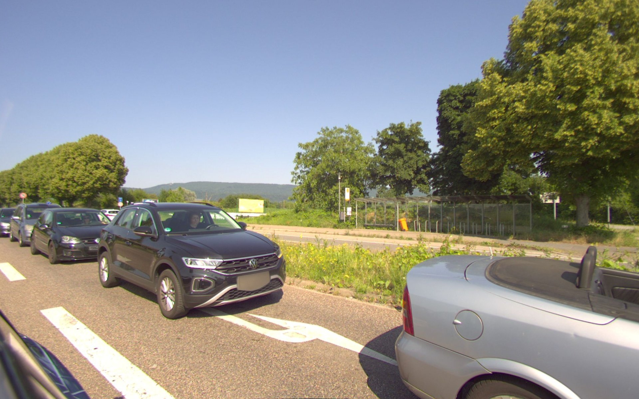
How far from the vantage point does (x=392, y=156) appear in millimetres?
33906

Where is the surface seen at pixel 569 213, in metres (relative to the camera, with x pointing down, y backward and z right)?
(2.71, -59.63, 45.72)

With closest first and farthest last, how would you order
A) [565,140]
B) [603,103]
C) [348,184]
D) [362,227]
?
[603,103] < [565,140] < [362,227] < [348,184]

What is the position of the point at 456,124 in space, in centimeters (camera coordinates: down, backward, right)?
(-617, -2842, 1219)

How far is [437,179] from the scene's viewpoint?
33299 millimetres

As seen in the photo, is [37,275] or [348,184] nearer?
[37,275]

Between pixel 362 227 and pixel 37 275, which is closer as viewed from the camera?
pixel 37 275

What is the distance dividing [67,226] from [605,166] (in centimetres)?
2475

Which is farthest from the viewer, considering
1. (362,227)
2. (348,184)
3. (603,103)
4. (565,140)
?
(348,184)

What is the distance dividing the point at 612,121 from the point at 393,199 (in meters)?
14.3

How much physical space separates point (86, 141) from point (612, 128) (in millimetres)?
83496

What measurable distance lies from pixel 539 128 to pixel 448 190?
74.2 ft

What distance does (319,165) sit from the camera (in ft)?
125

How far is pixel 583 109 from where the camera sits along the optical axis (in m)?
14.7

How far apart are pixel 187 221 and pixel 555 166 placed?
21334mm

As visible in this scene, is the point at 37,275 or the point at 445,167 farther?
the point at 445,167

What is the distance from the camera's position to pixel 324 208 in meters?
34.5

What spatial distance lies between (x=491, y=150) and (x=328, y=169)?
1880cm

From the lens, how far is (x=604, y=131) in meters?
14.6

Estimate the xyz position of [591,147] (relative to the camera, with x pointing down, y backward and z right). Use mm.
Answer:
(-2268, -15060, 12549)

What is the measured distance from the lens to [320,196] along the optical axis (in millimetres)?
34757

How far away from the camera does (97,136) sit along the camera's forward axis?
2887 inches

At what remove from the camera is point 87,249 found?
838 centimetres
